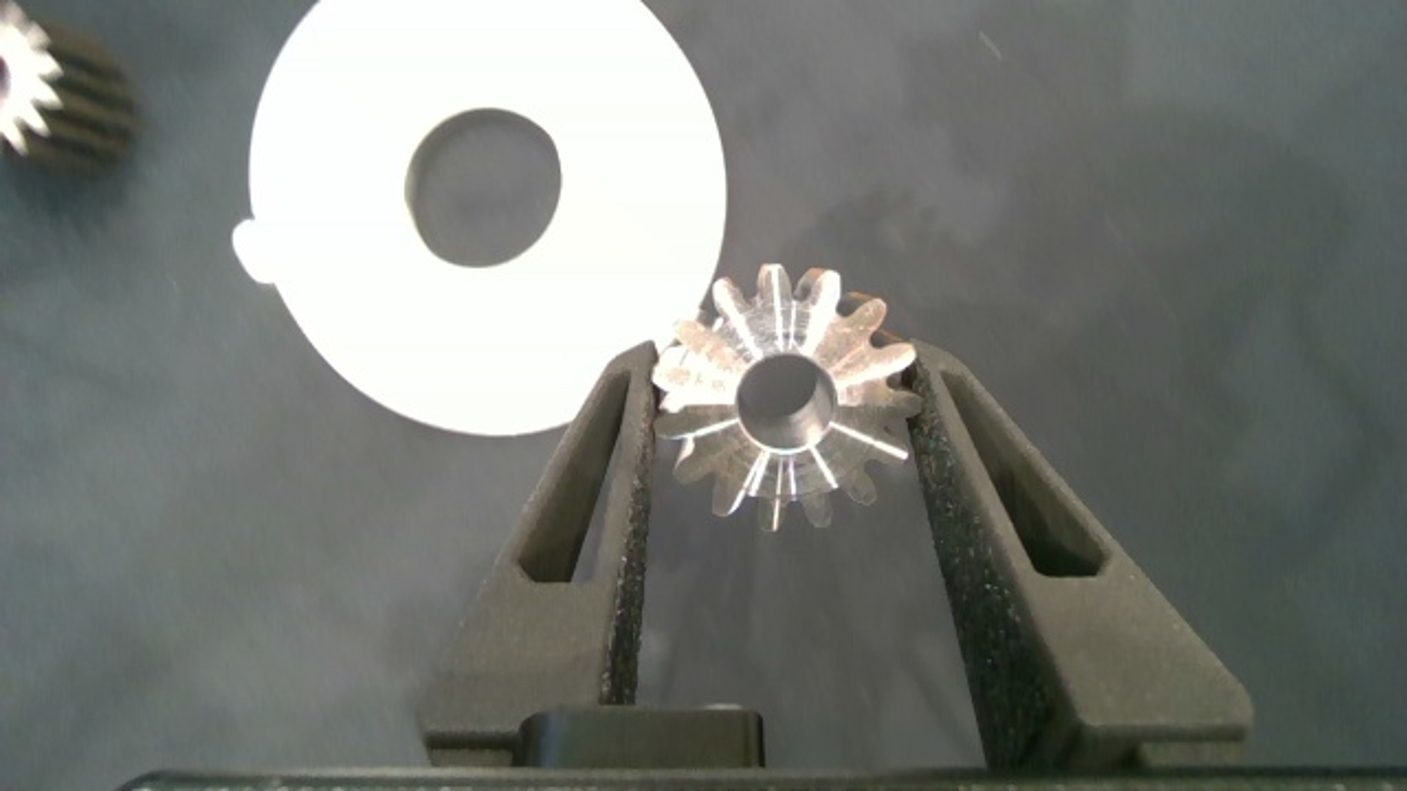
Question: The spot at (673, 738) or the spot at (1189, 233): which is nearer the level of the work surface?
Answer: The spot at (1189, 233)

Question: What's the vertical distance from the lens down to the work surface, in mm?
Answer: 216 mm

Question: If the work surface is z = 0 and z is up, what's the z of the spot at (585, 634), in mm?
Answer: 149 mm

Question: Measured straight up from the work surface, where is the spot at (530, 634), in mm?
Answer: 149 mm

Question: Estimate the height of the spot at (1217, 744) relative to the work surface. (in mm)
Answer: 153 mm

